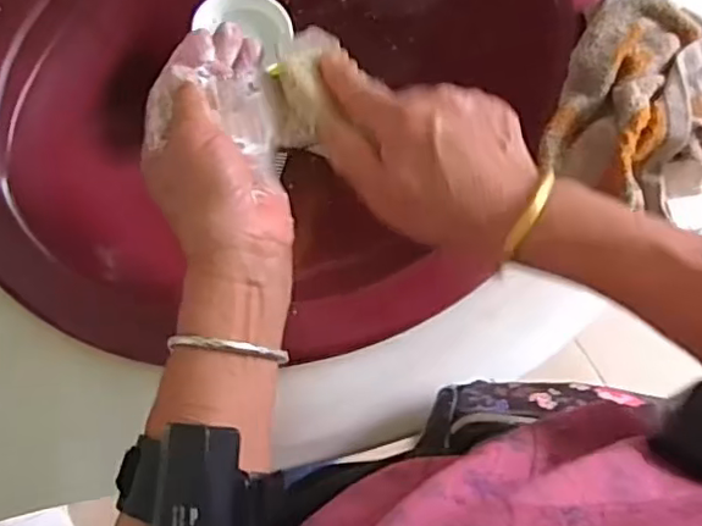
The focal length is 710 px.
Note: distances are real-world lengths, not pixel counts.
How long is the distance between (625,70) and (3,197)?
44.1cm

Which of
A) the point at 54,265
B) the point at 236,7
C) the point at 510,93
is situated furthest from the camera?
the point at 510,93

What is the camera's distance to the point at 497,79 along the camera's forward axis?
64.0cm

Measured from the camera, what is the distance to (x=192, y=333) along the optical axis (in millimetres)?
339

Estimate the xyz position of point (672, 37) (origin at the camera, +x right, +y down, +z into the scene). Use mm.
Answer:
(219, -160, 525)

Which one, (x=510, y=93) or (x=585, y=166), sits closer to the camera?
(x=585, y=166)

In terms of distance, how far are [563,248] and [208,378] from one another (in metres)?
0.176

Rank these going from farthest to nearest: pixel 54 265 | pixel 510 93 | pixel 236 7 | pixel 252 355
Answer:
pixel 510 93, pixel 236 7, pixel 54 265, pixel 252 355

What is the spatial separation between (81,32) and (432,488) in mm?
434

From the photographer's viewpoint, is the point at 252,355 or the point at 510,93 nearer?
the point at 252,355

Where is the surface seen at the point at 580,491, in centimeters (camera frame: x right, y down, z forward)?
(7.7, 7.8, 26.8)

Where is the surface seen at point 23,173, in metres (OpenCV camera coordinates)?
(-0.237, -0.064, 0.477)

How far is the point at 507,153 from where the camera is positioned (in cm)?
37.6

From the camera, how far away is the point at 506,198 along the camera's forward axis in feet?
1.159

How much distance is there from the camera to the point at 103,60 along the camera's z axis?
539mm

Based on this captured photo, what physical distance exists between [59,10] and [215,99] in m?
0.211

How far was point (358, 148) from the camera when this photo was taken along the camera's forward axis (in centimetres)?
38.2

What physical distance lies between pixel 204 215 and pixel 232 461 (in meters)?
0.115

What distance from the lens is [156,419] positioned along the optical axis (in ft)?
1.123

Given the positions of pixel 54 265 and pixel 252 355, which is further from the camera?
pixel 54 265

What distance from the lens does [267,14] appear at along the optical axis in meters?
0.560

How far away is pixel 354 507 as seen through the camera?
333 mm

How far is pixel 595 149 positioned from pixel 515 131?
13.1 centimetres
